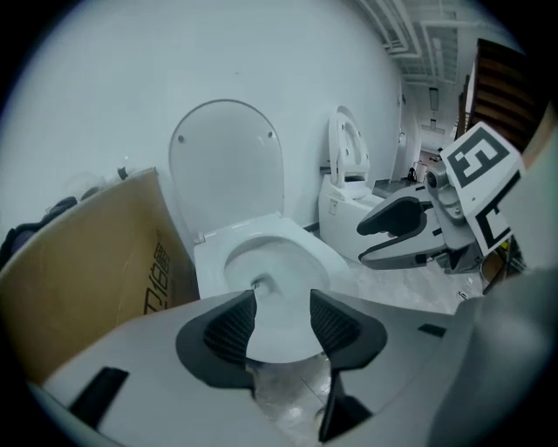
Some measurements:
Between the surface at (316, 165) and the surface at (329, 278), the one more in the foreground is the surface at (329, 278).
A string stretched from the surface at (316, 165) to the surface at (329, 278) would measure 31.1 inches.
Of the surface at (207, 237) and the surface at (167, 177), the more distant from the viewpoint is the surface at (167, 177).
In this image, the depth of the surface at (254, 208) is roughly 17.8 inches.
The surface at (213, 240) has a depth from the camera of 14.5 inches.
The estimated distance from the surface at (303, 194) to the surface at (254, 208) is 20.9 inches.
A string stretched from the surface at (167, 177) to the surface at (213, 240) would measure 14.2 inches.
